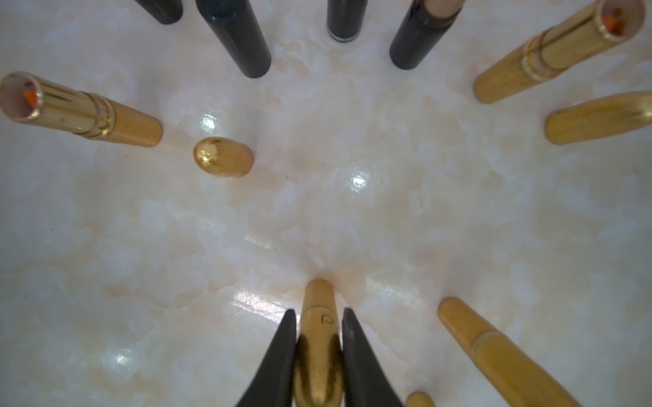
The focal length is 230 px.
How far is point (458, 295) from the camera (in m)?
0.138
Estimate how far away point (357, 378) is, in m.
0.064
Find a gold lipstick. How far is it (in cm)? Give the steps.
Position in the image: (574, 44)
Endpoints: (549, 29), (569, 67)
Size in the image = √((569 − 549)² + (67 − 29)²) = 43 px
Real size ≈ 1.6 cm
Depth = focal length × real size / size in the image = 230 × 1.6 / 43 = 8.6 cm
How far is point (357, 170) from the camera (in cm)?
13.6
